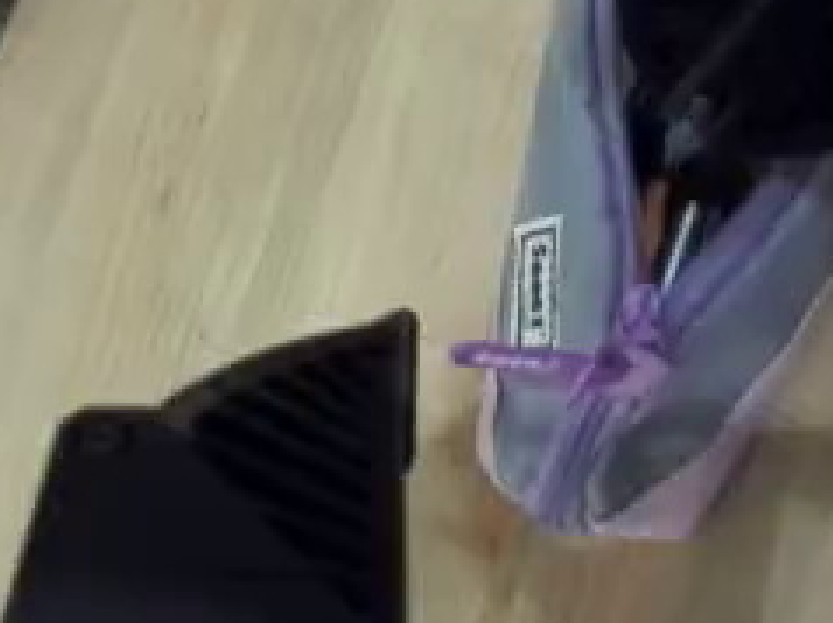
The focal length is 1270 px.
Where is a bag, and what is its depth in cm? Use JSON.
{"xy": [631, 372], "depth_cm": 31.0}
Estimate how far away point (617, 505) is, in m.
0.357
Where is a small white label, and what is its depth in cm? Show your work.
Position in the image: (540, 232)
Endpoints: (534, 345), (537, 219)
Size in the image = sqrt((537 - 534)**2 + (345 - 219)**2) = 126 px
Real size ~ 3.5 cm
Depth = focal length * real size / size in the image = 1270 * 3.5 / 126 = 35.3 cm
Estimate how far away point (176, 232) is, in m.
0.440
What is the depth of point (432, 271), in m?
0.418
